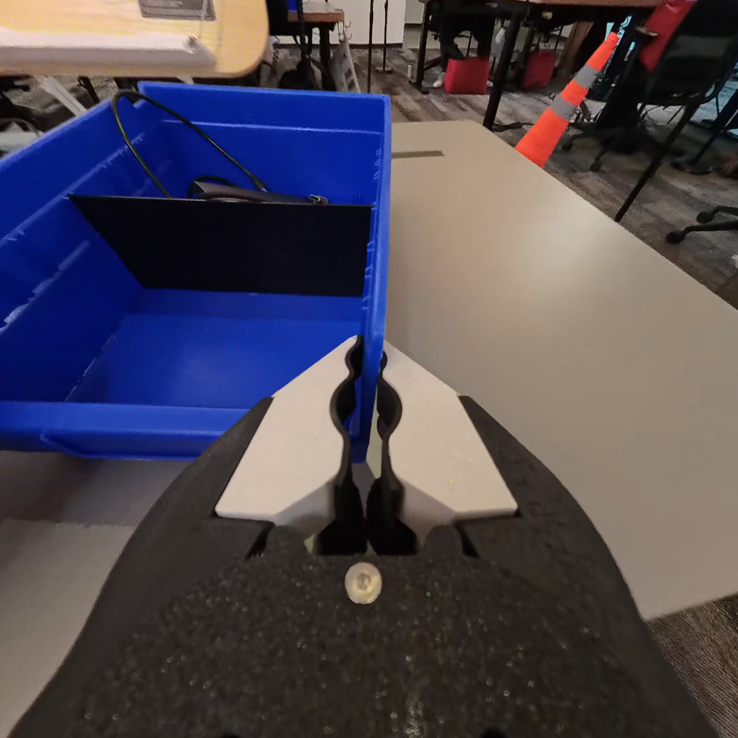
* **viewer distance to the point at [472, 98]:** 132.8 in.
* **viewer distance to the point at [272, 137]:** 11.0 in.
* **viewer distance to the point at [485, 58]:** 128.4 in.
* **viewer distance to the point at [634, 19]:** 82.3 in.
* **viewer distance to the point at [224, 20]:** 12.7 in.
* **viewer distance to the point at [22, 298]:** 6.9 in.
